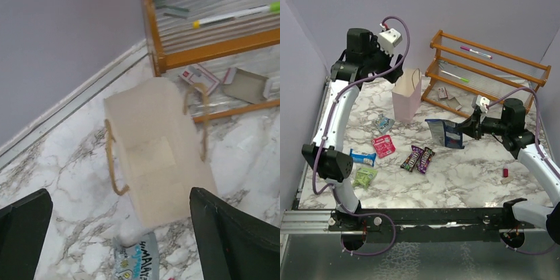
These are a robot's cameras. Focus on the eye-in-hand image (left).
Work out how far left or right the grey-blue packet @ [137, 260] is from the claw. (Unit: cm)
1.5 cm right

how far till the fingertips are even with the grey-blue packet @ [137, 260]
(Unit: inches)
2.6 in

